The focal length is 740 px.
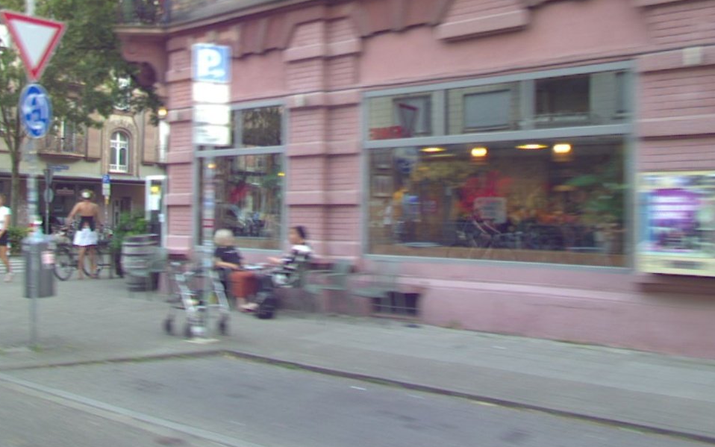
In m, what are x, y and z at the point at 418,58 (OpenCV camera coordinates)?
(0.78, -2.12, 9.94)

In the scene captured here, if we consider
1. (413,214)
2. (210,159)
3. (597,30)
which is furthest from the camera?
(413,214)

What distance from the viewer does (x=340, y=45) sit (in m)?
10.5

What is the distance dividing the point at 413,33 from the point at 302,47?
1756 mm

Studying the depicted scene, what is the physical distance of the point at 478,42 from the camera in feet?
31.0

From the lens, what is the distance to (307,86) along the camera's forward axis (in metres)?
10.7

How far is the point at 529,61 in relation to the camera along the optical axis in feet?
29.6

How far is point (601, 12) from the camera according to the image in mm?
8635

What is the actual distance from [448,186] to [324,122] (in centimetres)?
308

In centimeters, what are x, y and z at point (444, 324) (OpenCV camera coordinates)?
(106, 122, 955)

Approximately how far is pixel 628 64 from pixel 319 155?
164 inches

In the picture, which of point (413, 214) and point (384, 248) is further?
point (413, 214)

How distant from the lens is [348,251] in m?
10.4

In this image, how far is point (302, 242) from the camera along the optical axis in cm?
1022

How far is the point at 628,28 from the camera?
8473 millimetres

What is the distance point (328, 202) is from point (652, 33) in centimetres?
454

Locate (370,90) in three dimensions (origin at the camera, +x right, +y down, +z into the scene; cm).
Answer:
(16, -178, 1029)

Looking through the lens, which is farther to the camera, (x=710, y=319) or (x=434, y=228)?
(x=434, y=228)

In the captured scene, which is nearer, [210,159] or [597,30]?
[597,30]

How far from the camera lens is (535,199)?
14.2 m

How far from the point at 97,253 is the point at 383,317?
7.59m

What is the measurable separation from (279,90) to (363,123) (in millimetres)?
1578

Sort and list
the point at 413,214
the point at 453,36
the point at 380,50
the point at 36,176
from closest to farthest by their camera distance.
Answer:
the point at 453,36, the point at 380,50, the point at 413,214, the point at 36,176
